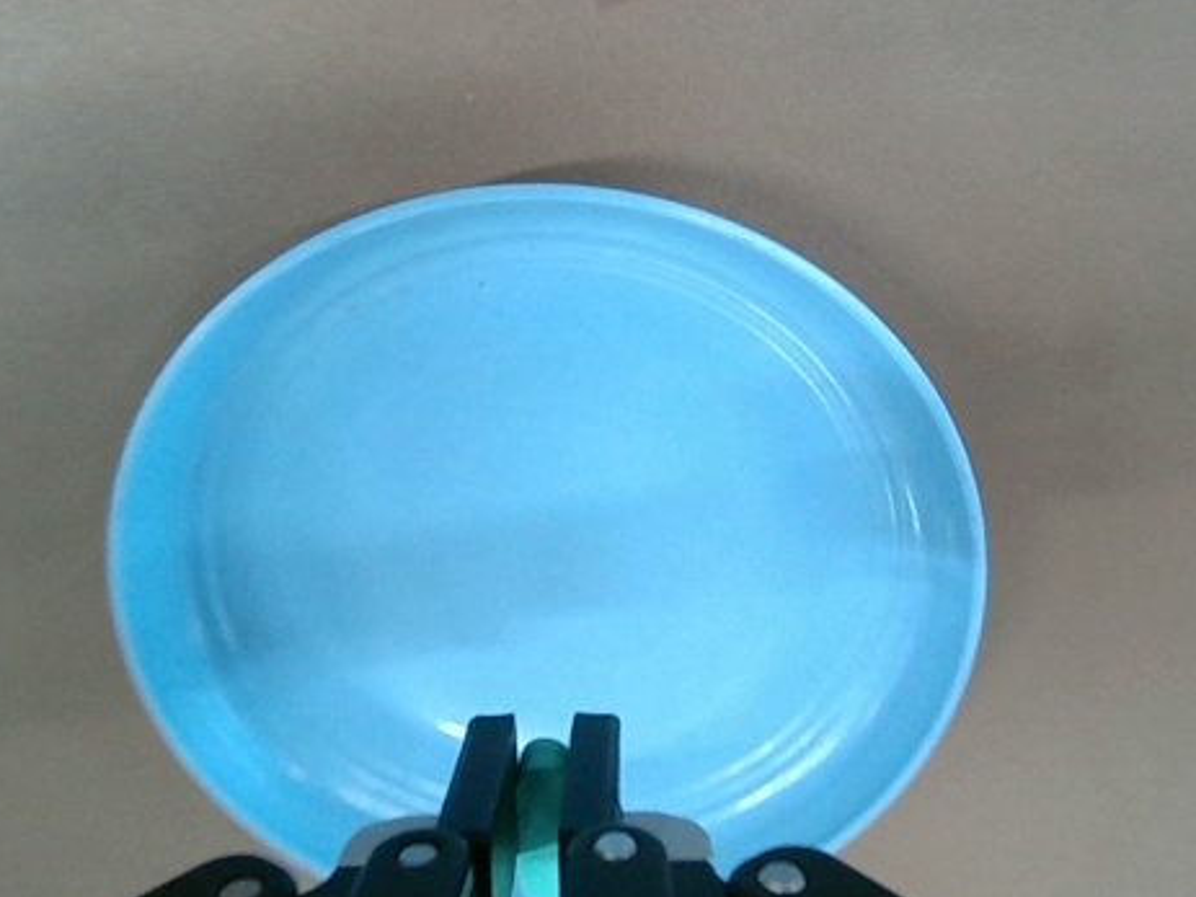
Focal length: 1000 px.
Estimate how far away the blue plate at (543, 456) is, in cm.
22.1
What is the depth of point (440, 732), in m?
0.26
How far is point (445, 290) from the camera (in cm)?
21.7
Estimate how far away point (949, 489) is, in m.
0.22
